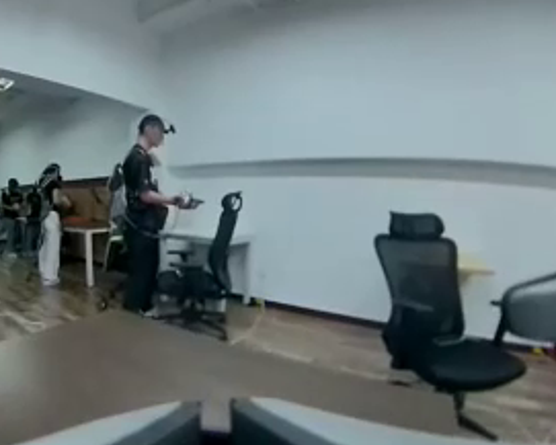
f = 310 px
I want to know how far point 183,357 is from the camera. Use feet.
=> 1.9 ft
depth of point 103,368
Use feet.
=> 1.6 ft
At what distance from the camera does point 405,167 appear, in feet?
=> 8.7 ft
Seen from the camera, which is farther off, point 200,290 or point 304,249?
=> point 304,249
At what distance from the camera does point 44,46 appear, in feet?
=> 6.7 ft
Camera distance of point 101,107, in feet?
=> 12.6 ft
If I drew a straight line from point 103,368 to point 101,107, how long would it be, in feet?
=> 14.6 ft
